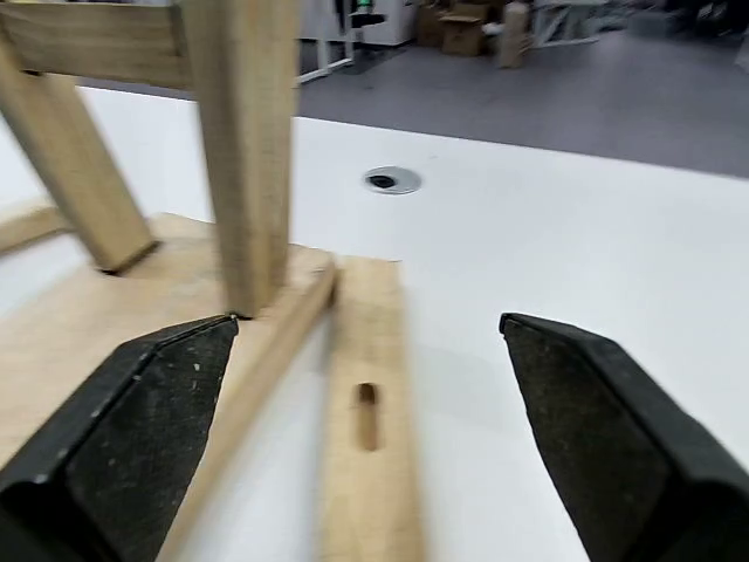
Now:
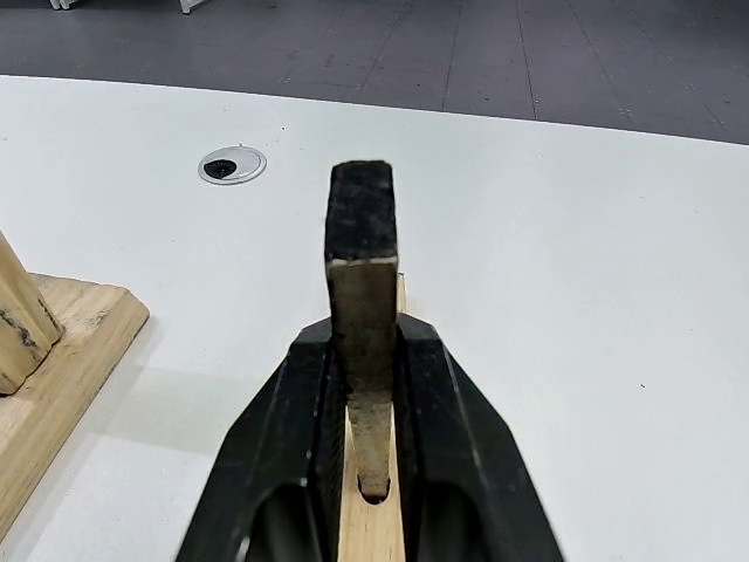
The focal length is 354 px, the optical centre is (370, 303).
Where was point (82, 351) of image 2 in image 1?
[309, 293]
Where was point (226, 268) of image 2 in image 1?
[401, 256]
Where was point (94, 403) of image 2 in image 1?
[300, 348]
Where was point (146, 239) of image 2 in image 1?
[326, 228]
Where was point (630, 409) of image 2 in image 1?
out of view
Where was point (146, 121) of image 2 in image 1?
[313, 144]
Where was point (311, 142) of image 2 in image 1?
[461, 166]
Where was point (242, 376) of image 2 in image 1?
[434, 345]
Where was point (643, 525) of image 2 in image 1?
out of view
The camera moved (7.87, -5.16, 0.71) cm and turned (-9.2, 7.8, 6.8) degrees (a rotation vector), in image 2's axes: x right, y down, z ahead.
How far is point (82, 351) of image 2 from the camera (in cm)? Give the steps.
Same point in image 1: (309, 293)
Lens distortion: small
Corrected for the turn = (309, 293) rotated by (9.2, -7.8, -6.8) degrees = (252, 245)
Disparity in x = 252 - 82 = 170 px
Pixels from centre = 252 - 370 = -118 px
Depth = (focal length · move right - pixels from centre · move ahead) / disparity = (354 · 7.87 - (-118) · 0.71) / 170 = (2785.98 - (-83.78)) / 170 = 2869.76 / 170 = 16.9 cm
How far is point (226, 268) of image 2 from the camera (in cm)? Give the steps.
Same point in image 1: (401, 256)
Lens distortion: small
Corrected for the turn = (401, 256) rotated by (9.2, -7.8, -6.8) degrees = (344, 196)
Disparity in x = 344 - 226 = 118 px
Pixels from centre = 344 - 370 = -26 px
Depth = (focal length · move right - pixels from centre · move ahead) / disparity = (354 · 7.87 - (-26) · 0.71) / 118 = (2785.98 - (-18.46)) / 118 = 2804.44 / 118 = 23.8 cm
